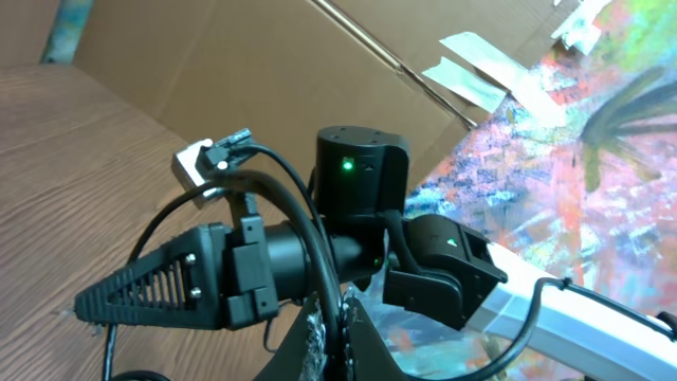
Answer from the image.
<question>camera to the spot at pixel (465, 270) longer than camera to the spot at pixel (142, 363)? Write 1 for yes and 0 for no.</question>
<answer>0</answer>
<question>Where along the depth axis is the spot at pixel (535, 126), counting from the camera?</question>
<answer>77 centimeters or so.</answer>
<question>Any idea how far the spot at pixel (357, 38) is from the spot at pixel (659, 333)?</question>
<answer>Around 65 centimeters, point to point.</answer>
